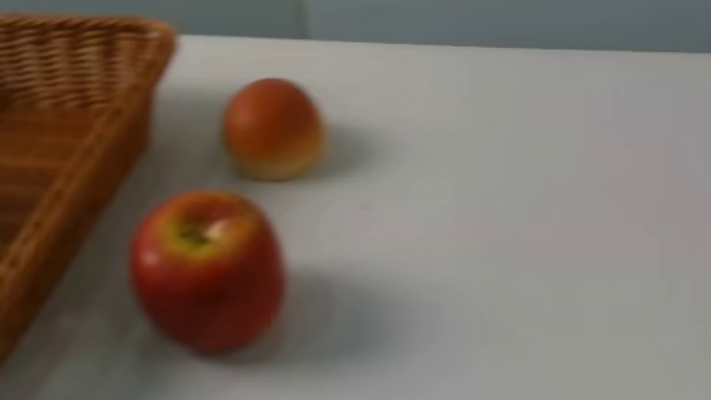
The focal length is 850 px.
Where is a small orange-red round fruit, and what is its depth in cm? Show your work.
Pixel: (275, 130)
Opposite edges: (222, 129), (323, 129)
Apparent size = 323 - 222 = 101 px
Actual size ≈ 6.5 cm
Depth = focal length × actual size / apparent size = 850 × 6.5 / 101 = 54.7 cm
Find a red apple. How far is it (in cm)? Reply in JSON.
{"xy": [210, 271], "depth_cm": 42.6}
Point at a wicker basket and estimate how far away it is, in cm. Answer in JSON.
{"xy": [57, 135], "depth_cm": 59.0}
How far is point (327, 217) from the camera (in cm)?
54.5
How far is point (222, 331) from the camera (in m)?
0.444
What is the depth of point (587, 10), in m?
0.739
